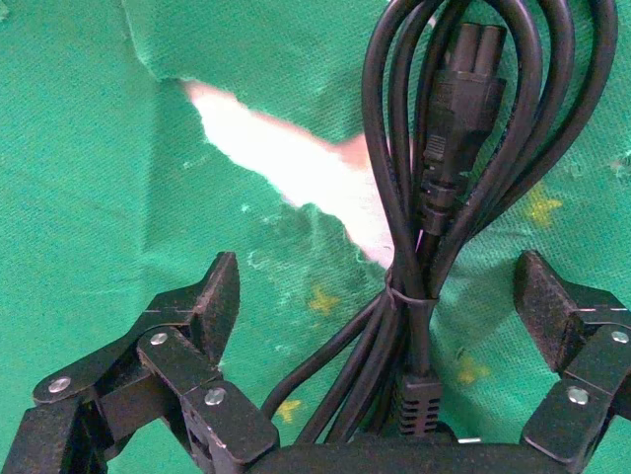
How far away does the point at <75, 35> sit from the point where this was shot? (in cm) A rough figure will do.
Approx. 17 cm.

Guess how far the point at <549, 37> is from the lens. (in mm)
Approx. 123 mm.

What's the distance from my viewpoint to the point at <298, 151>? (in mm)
Approx. 160 mm.

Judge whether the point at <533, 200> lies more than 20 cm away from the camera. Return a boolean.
False

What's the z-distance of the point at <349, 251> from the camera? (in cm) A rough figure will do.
Approx. 17 cm.

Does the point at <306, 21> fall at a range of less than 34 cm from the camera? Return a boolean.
True

